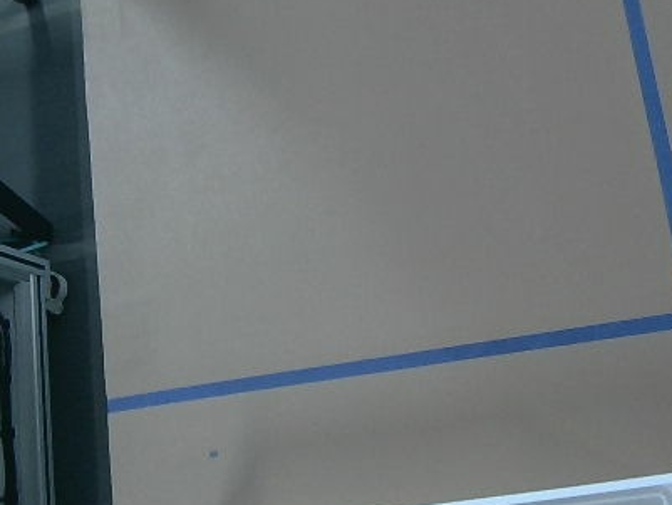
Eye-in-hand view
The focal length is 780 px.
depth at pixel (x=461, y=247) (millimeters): 504
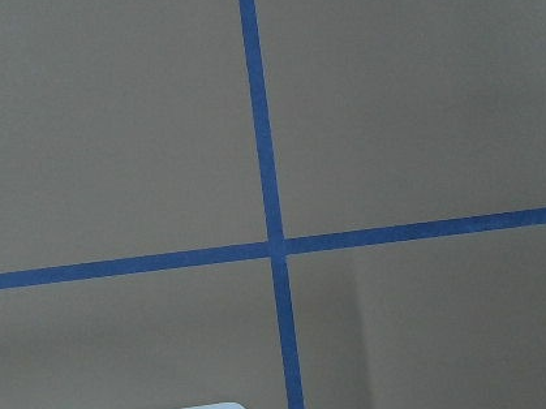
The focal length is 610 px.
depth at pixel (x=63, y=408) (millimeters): 376
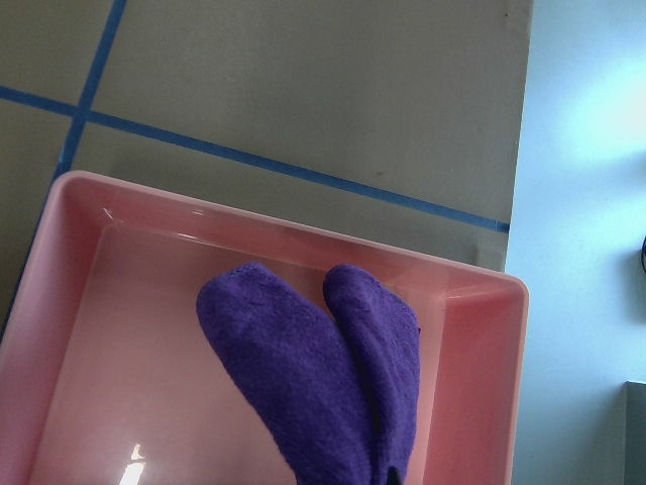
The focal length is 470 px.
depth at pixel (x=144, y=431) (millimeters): 356
